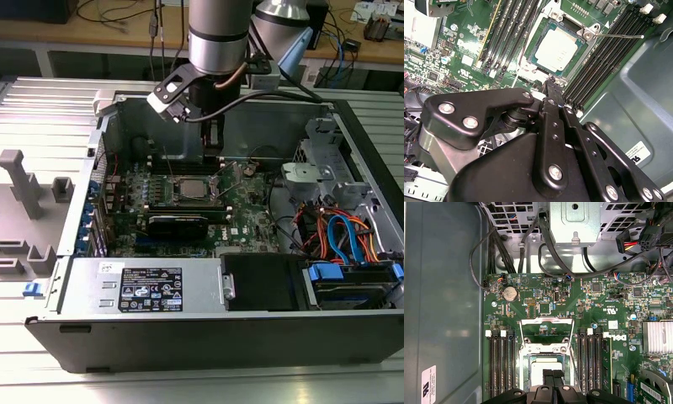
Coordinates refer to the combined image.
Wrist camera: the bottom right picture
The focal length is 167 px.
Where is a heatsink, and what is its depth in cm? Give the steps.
Location: (657, 336)
Edge pixels: (657, 321), (657, 353)
Span in the image = 353 - 321 = 32 px
Physical span ~ 4.2 cm
Distance = focal length * physical span / span in the image = 167 * 4.2 / 32 = 21.9 cm
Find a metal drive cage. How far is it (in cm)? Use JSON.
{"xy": [573, 223], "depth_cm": 15.9}
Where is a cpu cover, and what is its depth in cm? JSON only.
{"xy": [545, 319], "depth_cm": 23.2}
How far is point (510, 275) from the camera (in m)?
0.242
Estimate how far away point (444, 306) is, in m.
0.152
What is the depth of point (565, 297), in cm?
23.7
